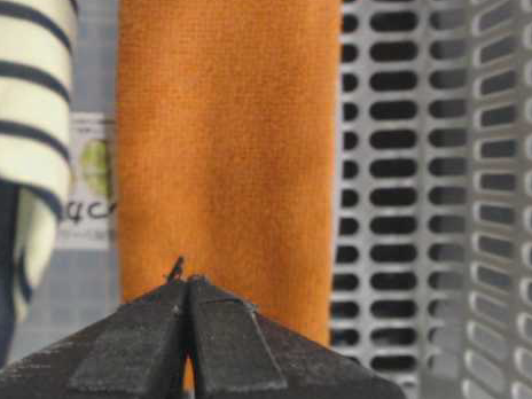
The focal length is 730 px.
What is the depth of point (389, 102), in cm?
34.1
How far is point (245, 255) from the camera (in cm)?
26.1
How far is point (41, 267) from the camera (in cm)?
25.5
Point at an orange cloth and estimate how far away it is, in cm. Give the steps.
Position in the image: (229, 72)
Edge pixels: (117, 160), (333, 167)
Apparent span = √((333 - 117)² + (167 - 160)²) = 216 px
True span ≈ 7.7 cm
Depth = focal length × true span / apparent span = 730 × 7.7 / 216 = 26.0 cm
